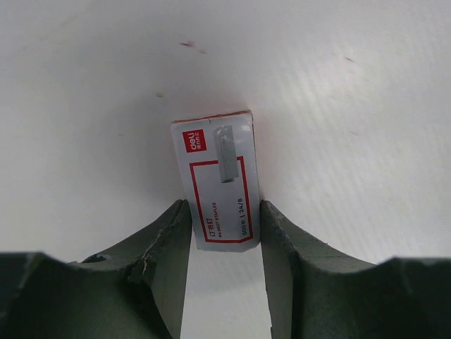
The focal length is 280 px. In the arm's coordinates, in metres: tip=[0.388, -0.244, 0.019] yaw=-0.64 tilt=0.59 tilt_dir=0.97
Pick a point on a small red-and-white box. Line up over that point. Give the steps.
Small red-and-white box: at (218, 176)
Where the gripper would land: (225, 205)
Error right in the picture ≈ -0.003 m
Error up in the picture ≈ 0.022 m
Picture right, in the arm's axes = (cos(yaw), sin(yaw)) = (cos(-0.64), sin(-0.64)) = (0.802, -0.597)
Picture up, in the arm's axes = (-sin(yaw), cos(yaw)) = (0.597, 0.802)
Move = error right * picture right + error up * picture up = -0.003 * (0.802, -0.597) + 0.022 * (0.597, 0.802) = (0.011, 0.019) m
Target = tip + move = (0.388, -0.244) + (0.011, 0.019) = (0.399, -0.225) m
Length of the move = sqrt(0.011^2 + 0.019^2) = 0.022 m
Already lined up (within 0.02 m)? 0.022 >= 0.02, so no
